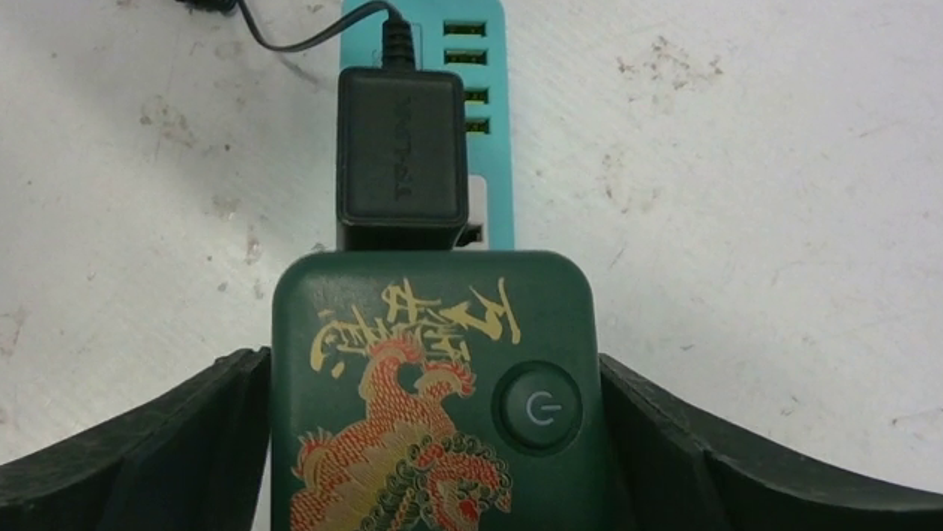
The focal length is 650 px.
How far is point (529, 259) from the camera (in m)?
0.116
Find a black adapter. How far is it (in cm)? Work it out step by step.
Location: (402, 120)
Edge pixels: (338, 154), (465, 154)
Span in pixels = 465 - 338 = 127 px
Physical span ~ 2.4 cm
Distance = focal length * physical span / span in pixels = 650 * 2.4 / 127 = 12.3 cm
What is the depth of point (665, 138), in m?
0.222
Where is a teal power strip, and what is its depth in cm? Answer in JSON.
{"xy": [456, 15], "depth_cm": 19.6}
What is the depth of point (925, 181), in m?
0.226
